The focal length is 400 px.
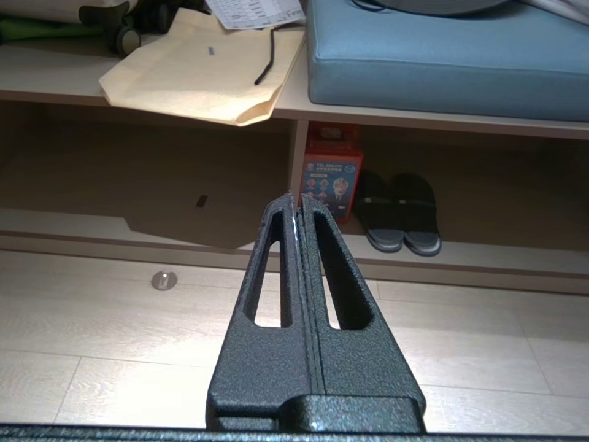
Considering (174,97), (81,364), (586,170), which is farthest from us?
(586,170)

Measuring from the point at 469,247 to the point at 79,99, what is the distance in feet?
2.902

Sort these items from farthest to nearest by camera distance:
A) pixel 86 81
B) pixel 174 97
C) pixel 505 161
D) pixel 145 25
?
pixel 505 161, pixel 145 25, pixel 86 81, pixel 174 97

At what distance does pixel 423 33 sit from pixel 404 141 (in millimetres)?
568

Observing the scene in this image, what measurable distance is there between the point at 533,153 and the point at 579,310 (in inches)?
20.33

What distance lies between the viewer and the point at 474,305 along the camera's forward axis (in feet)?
3.119

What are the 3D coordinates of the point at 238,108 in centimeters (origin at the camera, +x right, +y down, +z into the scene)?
(-8.9, -17.6, 62.1)

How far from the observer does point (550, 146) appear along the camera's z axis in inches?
49.65

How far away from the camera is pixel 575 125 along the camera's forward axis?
2.351 feet

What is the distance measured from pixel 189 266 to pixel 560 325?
0.853 metres

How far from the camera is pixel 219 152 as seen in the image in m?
1.148

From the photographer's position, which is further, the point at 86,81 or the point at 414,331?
the point at 414,331

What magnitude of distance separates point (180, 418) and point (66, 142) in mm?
859

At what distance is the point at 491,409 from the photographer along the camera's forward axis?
2.556ft

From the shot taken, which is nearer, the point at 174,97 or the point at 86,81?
the point at 174,97

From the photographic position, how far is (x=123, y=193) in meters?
0.994

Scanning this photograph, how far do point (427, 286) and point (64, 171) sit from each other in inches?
38.64

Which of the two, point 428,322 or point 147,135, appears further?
point 147,135

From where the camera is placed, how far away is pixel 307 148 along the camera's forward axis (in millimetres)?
880

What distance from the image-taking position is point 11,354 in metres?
0.737

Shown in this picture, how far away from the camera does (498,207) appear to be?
1086mm

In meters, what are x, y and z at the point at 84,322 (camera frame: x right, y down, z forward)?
(-0.445, 0.215, 0.804)

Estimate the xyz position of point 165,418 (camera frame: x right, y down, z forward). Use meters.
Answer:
(-0.229, 0.350, 0.682)
